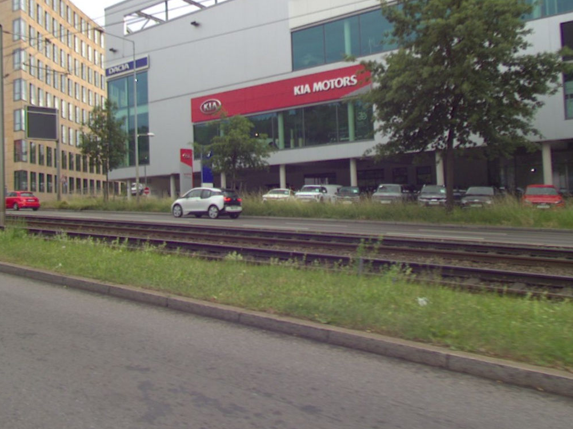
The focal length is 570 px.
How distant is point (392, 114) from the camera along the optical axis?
25.2 metres

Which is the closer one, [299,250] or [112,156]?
[299,250]

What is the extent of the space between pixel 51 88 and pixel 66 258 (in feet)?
230

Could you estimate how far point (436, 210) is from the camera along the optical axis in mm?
26557

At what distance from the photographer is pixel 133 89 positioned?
122 ft

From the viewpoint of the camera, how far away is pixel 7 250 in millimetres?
10535

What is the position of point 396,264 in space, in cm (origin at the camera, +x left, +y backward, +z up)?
(-187, -1005, -82)

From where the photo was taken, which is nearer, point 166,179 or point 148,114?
point 148,114

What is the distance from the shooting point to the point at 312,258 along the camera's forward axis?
11101mm

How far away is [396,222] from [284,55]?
2071cm

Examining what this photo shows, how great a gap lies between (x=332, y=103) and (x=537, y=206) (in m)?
16.0

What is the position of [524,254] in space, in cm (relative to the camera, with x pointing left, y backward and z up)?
(-477, -1200, -77)

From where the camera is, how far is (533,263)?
1070 cm

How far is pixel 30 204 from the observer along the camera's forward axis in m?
38.6

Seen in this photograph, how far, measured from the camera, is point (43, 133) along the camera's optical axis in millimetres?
40339

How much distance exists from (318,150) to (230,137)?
442 inches

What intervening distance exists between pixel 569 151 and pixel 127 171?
36.4 metres

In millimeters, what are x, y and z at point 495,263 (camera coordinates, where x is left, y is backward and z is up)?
(-3870, -11055, -856)

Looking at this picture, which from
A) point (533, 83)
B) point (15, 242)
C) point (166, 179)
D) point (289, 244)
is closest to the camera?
point (15, 242)

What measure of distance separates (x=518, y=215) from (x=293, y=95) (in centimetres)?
2154

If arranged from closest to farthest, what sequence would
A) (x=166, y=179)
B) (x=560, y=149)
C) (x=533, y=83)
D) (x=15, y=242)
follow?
(x=15, y=242) < (x=533, y=83) < (x=560, y=149) < (x=166, y=179)

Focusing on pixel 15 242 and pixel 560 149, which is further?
pixel 560 149

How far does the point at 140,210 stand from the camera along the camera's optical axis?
35.5 m
